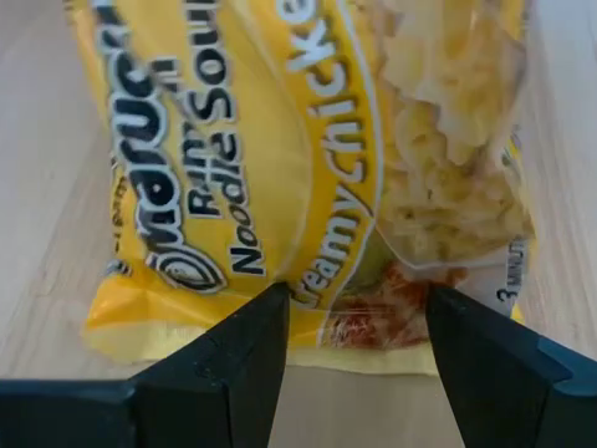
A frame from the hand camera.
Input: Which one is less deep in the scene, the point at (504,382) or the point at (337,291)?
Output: the point at (504,382)
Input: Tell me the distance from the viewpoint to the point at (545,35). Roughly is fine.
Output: 0.17 meters
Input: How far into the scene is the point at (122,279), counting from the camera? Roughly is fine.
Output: 0.11 meters
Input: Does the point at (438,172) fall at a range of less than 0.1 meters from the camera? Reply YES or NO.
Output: YES
